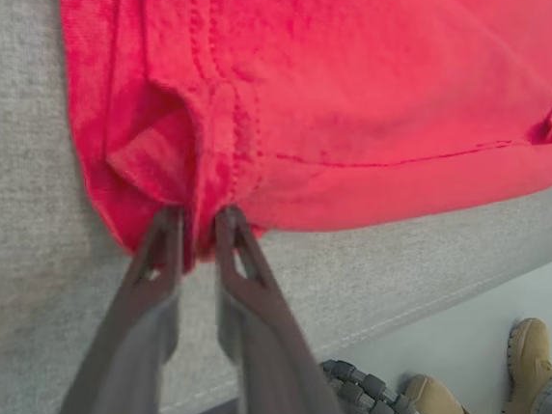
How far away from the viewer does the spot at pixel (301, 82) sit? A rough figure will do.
It's 0.14 m away.
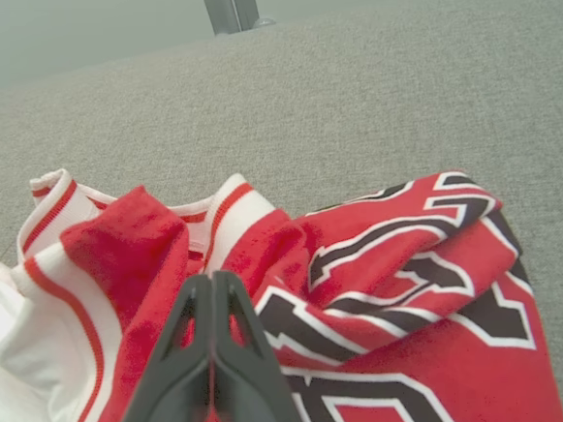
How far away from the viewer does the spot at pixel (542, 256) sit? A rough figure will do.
It's 0.20 m away.
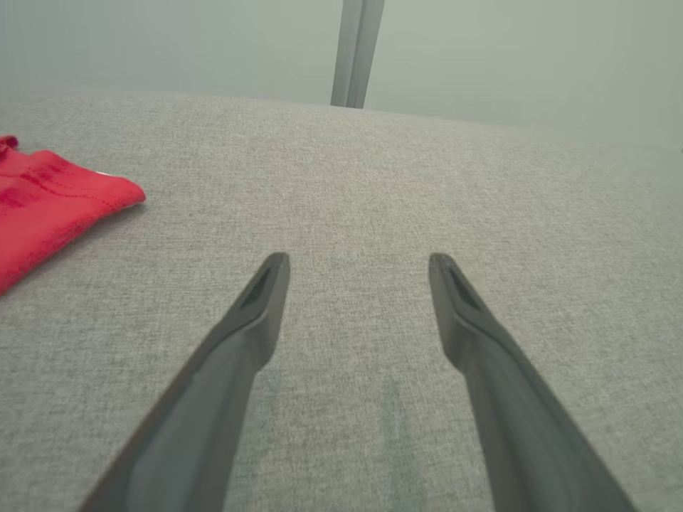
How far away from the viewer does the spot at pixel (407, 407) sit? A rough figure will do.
It's 0.14 m away.
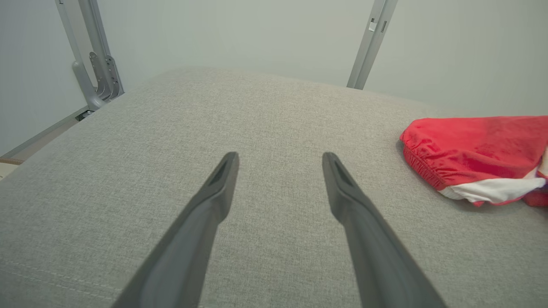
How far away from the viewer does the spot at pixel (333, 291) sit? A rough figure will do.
It's 0.17 m away.
